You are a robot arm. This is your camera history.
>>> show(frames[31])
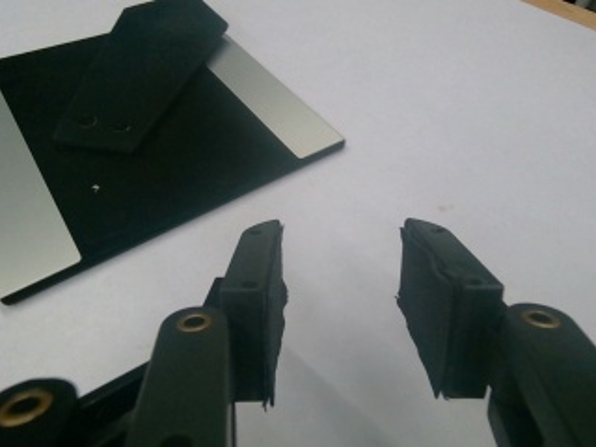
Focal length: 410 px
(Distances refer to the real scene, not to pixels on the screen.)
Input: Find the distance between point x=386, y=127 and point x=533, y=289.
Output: Approximately 11.0cm.
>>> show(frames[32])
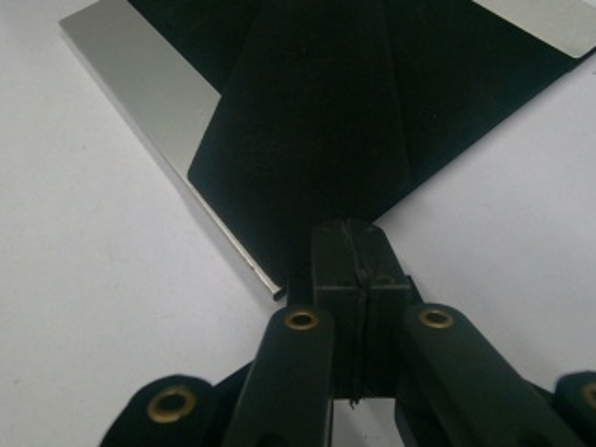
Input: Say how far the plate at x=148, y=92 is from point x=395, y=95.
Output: Just about 9.3cm.
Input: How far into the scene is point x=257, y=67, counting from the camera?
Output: Point x=257, y=67 sits about 15.6cm away.
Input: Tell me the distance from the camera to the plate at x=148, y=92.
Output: Maybe 15.5cm.
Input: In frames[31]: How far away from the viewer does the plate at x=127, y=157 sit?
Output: Roughly 19.1cm.
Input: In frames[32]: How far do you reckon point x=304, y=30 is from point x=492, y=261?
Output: approx 11.5cm
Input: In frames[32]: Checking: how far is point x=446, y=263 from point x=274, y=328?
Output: About 6.5cm, straight-line.
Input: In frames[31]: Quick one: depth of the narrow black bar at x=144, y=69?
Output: About 22.8cm from the camera.
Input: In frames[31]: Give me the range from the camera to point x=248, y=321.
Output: Roughly 7.2cm.
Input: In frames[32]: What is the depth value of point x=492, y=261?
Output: 11.2cm.
